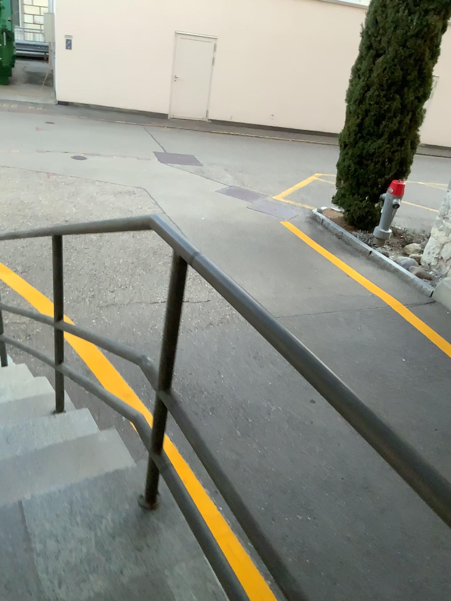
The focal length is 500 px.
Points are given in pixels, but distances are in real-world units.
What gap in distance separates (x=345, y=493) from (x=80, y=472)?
5.63 ft

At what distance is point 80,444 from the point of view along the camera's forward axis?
2.03 meters

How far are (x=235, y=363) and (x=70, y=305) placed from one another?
1.60 metres

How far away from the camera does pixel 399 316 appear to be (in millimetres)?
4930

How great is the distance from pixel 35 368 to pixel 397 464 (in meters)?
3.14

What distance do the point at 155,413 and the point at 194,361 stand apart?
2417 millimetres

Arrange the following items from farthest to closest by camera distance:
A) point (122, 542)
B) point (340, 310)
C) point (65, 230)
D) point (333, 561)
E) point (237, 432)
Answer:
point (340, 310), point (237, 432), point (333, 561), point (65, 230), point (122, 542)

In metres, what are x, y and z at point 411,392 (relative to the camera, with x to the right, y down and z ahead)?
(1.43, 0.75, 3.84)

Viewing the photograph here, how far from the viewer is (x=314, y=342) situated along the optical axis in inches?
169

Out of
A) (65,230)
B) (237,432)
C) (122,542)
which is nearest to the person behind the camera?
(122,542)

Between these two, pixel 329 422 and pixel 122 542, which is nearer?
pixel 122 542

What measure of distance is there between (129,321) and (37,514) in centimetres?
267

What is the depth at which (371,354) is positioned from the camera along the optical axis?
4250mm

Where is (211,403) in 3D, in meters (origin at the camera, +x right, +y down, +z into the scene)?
(-0.09, 0.75, 3.43)

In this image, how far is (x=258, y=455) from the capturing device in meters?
3.09

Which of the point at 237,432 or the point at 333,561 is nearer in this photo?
the point at 333,561

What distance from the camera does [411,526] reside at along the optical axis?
279 centimetres

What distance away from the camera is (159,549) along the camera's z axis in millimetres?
1486

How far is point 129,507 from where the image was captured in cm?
160

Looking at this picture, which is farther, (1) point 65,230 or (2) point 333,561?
(2) point 333,561

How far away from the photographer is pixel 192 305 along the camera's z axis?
14.9 ft

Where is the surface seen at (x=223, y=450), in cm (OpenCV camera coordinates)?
(-1, 95, 304)

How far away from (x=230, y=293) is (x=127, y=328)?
10.6 ft
